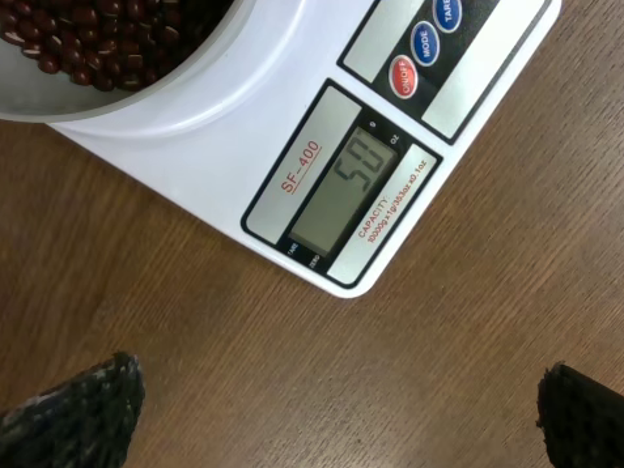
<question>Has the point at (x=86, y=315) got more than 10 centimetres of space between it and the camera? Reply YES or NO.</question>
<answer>YES</answer>
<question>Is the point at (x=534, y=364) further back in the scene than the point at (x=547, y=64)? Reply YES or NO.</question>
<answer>YES</answer>
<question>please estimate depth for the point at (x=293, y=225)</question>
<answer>Around 17.5 centimetres.</answer>
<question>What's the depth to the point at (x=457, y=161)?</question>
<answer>The camera is 16.9 centimetres from the point at (x=457, y=161).</answer>
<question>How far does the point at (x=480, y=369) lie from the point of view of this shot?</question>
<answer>Roughly 20.2 centimetres from the viewpoint.</answer>
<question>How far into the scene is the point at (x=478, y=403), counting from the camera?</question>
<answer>20.5 centimetres from the camera.</answer>
